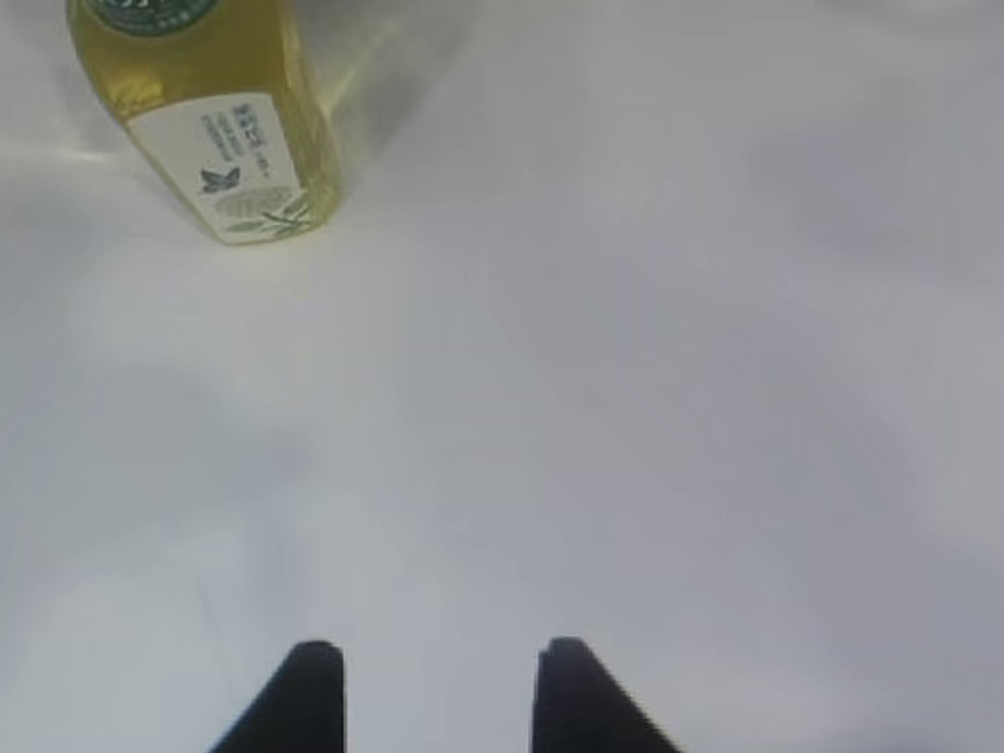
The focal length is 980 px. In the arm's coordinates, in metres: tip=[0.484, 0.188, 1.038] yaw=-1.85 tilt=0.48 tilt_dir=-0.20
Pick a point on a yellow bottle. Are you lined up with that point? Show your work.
Yellow bottle: at (203, 79)
Going straight down, the gripper lands at: (457, 610)
Gap right in the picture ≈ -0.073 m
Gap up in the picture ≈ 0.155 m
Picture right, in the arm's axes = (cos(yaw), sin(yaw)) = (cos(-1.85), sin(-1.85)) = (-0.276, -0.961)
Picture up, in the arm's axes = (-sin(yaw), cos(yaw)) = (0.961, -0.276)
Move = gap right * picture right + gap up * picture up = -0.073 * (-0.276, -0.961) + 0.155 * (0.961, -0.276) = (0.169, 0.027) m
New position = tip + move = (0.484, 0.188) + (0.169, 0.027) = (0.653, 0.215) m
Distance to move = sqrt(0.169^2 + 0.027^2) = 0.171 m
Lined up (within 0.02 m)? 0.171 >= 0.02, so no
